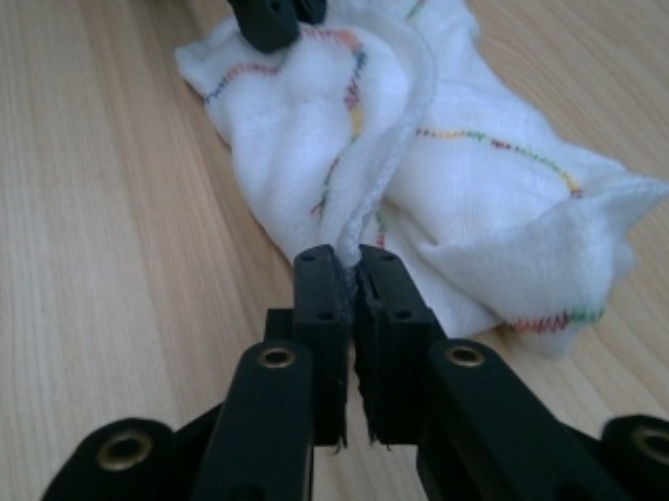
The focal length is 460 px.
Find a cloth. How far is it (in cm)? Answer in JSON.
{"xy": [437, 182], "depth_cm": 14.0}
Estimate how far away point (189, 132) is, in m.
0.178
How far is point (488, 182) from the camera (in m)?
0.140
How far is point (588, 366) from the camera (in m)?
0.158
